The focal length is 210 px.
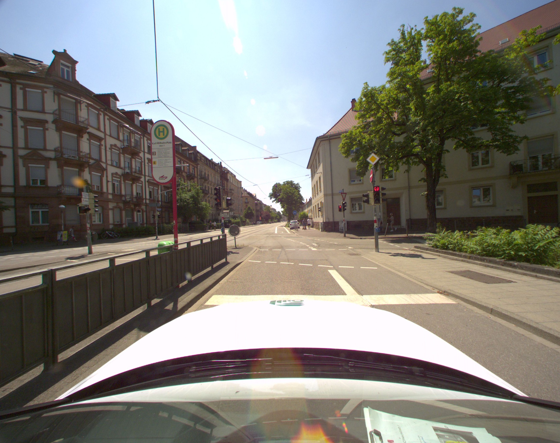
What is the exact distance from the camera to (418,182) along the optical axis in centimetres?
1932

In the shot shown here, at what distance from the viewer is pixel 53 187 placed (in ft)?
68.0

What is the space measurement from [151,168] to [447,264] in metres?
8.52

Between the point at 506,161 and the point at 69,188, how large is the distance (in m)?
39.6

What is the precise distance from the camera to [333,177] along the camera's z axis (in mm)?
22886

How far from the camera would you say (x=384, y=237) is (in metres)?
15.9

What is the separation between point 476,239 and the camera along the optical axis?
6698mm

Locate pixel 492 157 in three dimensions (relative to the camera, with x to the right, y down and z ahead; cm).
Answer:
(1633, -481, 1637)

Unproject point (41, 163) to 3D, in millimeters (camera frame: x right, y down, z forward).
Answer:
(-23658, -5441, 20412)

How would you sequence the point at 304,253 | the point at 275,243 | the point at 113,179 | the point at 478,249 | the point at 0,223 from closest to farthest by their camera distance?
the point at 478,249 < the point at 304,253 < the point at 275,243 < the point at 0,223 < the point at 113,179

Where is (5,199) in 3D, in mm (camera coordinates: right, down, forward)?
(-25800, -1894, 19419)

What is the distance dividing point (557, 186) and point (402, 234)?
10.1 m

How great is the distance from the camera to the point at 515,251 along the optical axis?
18.2 feet

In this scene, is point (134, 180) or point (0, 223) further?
point (134, 180)

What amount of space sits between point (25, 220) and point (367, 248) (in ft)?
99.6

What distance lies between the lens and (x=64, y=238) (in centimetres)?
1874

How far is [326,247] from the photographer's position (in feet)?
39.1

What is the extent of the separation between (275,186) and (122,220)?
40.9 meters

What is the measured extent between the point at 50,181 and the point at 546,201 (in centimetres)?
4208

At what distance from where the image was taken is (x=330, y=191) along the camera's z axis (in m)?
23.1

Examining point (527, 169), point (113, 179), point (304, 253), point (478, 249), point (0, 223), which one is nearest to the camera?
point (478, 249)

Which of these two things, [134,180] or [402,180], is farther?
[134,180]

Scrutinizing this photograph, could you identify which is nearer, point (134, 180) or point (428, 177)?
point (428, 177)
